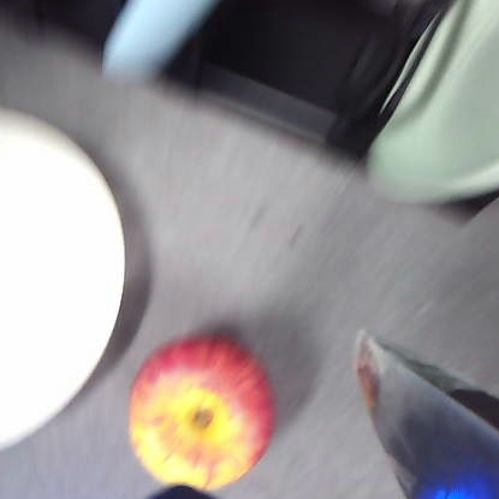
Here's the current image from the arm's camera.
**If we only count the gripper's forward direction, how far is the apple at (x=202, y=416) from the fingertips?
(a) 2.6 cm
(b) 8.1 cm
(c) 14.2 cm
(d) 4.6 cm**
(b)

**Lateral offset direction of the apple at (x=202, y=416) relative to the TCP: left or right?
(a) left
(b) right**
(b)

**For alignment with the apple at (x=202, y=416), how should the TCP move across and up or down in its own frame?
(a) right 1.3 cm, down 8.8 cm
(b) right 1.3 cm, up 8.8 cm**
(a)

